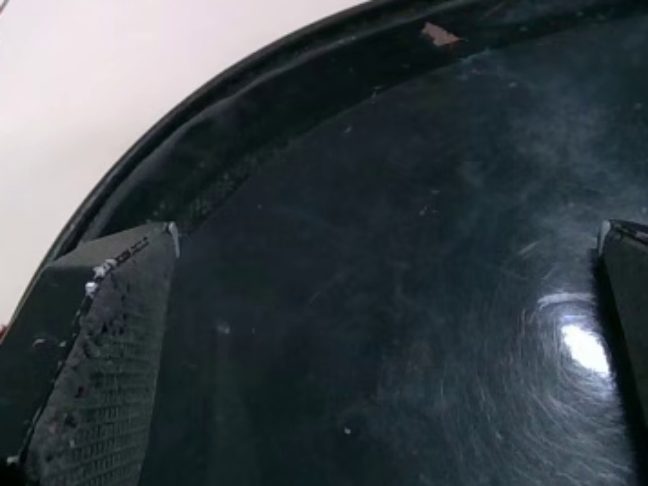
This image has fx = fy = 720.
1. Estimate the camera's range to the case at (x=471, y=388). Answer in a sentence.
From the look of it, the case at (x=471, y=388) is 9.9 centimetres from the camera.
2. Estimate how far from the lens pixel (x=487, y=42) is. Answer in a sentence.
The camera is separated from pixel (x=487, y=42) by 13.5 centimetres.
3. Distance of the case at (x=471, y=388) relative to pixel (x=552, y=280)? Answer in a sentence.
The straight-line distance between pixel (x=552, y=280) and the case at (x=471, y=388) is 2.1 centimetres.
